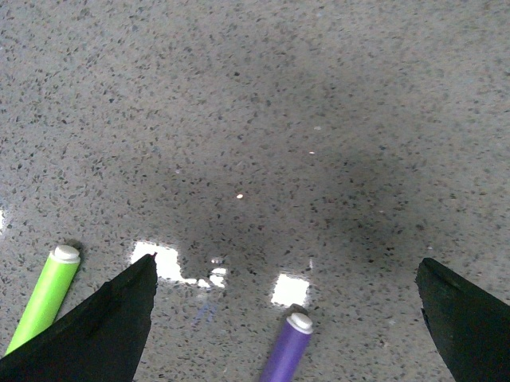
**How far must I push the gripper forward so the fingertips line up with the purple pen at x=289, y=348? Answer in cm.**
2.5 centimetres

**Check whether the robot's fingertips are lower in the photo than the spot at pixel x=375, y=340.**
no

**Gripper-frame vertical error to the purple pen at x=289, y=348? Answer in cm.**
down by 8.0 centimetres

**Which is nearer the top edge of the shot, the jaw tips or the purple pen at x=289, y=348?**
the jaw tips

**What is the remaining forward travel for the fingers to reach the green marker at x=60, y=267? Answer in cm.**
4.4 centimetres

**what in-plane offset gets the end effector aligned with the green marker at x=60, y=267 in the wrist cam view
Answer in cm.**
left by 10.8 centimetres; down by 4.3 centimetres

